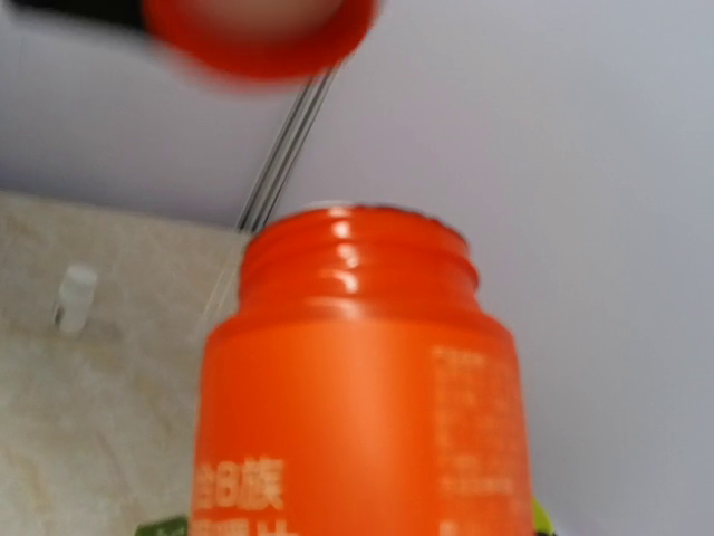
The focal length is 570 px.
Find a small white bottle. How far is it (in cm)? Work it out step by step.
Pixel: (75, 296)
Opposite edges: (58, 295), (92, 304)
Span in the image = √((92 − 58)² + (304 − 295)²) = 35 px
Physical span ≈ 3.1 cm
Distance from the camera = focal length × physical span / span in the image = 570 × 3.1 / 35 = 50.5 cm
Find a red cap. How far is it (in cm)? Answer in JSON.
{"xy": [310, 55], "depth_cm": 13.6}
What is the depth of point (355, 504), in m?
0.060
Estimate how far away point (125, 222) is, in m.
0.754
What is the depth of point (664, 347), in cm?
54.5
